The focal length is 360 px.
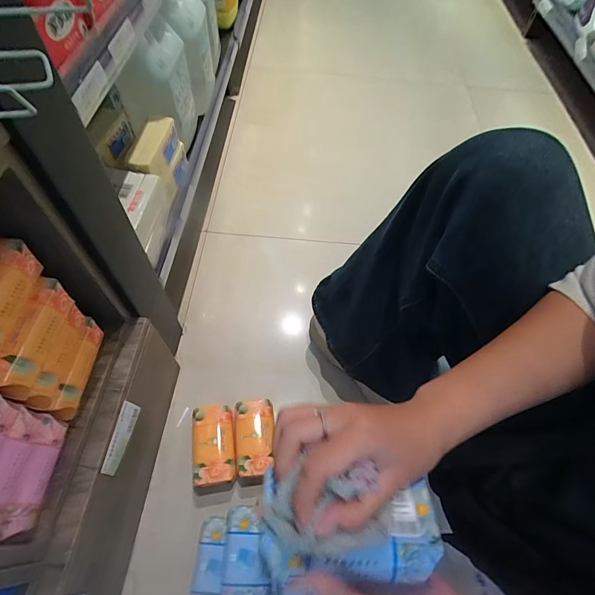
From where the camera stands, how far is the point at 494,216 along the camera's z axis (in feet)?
1.101

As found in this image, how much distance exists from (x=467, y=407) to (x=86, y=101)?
551mm

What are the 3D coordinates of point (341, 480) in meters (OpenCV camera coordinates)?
(0.027, 0.114, 0.225)

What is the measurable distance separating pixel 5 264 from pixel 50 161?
10.9 cm

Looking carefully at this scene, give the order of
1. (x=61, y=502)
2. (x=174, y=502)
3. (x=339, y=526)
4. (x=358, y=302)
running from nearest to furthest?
1. (x=339, y=526)
2. (x=61, y=502)
3. (x=358, y=302)
4. (x=174, y=502)

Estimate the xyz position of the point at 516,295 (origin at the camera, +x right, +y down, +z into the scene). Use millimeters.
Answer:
(219, -2, 362)

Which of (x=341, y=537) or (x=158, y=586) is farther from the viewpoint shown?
(x=158, y=586)

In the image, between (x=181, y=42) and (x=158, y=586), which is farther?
(x=181, y=42)

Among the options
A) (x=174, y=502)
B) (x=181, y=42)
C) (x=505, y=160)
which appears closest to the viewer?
(x=505, y=160)

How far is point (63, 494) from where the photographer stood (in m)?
0.415

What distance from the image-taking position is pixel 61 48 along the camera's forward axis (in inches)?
16.91

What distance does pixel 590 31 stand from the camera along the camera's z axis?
101.5 cm

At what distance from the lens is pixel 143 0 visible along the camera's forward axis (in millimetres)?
622

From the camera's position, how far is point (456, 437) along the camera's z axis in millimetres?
272

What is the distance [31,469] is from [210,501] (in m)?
0.307

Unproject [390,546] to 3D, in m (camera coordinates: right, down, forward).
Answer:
(0.060, 0.162, 0.235)

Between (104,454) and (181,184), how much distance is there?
534 mm

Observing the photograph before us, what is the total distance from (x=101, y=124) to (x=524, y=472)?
807mm

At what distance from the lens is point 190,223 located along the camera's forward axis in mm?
915

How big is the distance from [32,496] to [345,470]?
359 mm

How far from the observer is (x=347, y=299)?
0.567 m

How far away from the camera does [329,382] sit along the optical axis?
0.735m

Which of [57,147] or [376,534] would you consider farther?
[57,147]
